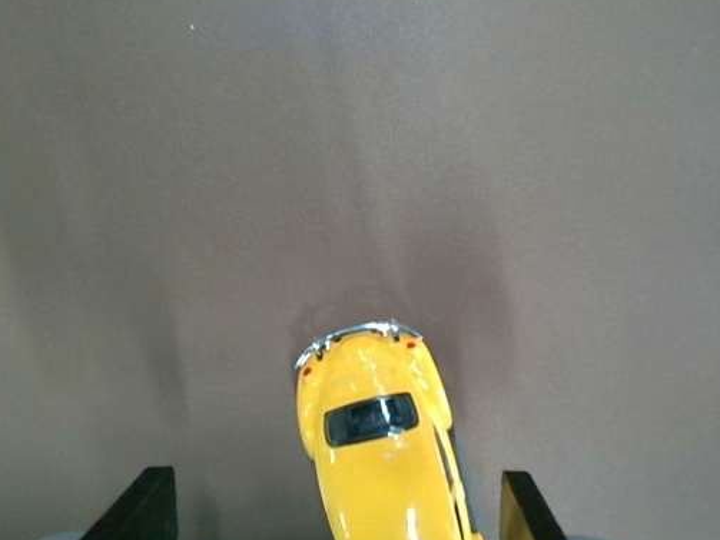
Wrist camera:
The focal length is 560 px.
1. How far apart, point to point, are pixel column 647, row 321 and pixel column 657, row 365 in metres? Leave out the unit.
0.016
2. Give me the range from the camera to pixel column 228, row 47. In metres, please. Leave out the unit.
0.178
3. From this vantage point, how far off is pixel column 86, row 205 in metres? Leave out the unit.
0.182
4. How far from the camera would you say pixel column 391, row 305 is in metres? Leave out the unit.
0.182
